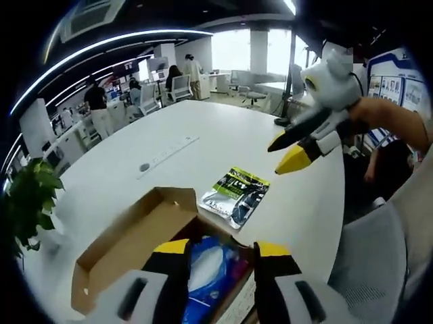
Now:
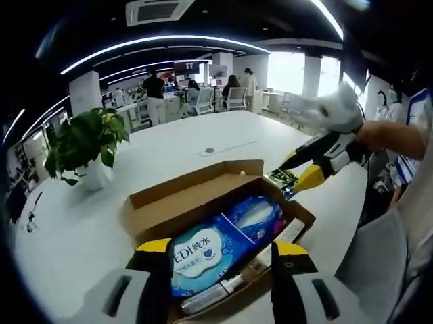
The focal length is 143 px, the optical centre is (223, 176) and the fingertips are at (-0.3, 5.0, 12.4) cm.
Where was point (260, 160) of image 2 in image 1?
[191, 190]
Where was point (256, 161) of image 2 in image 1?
[187, 191]
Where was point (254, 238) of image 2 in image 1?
[207, 300]
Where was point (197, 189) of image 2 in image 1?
[137, 231]
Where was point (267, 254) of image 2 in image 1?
[229, 319]
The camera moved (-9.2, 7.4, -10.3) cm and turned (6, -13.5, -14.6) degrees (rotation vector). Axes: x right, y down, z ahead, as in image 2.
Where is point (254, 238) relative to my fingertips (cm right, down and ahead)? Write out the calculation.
Same point in image 1: (207, 300)
Lens distortion: too large to triangulate
Estimated depth ≈ 23.8 cm
Right of the camera ≈ 5.6 cm
Down from the camera ≈ 11.3 cm
From the fingertips = (right, down, depth) − fingertips = (5.6, 11.3, 23.8) − (-0.3, 5.0, 12.4) = (5.9, 6.3, 11.4) cm
Between the fingers? no
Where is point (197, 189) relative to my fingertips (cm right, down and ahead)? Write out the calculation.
Same point in image 1: (137, 231)
Lens distortion: too large to triangulate
Estimated depth ≈ 36.4 cm
Right of the camera ≈ -6.8 cm
Down from the camera ≈ 3.3 cm
From the fingertips = (right, down, depth) − fingertips = (-6.8, 3.3, 36.4) − (-0.3, 5.0, 12.4) = (-6.5, -1.7, 24.0) cm
Between the fingers? no
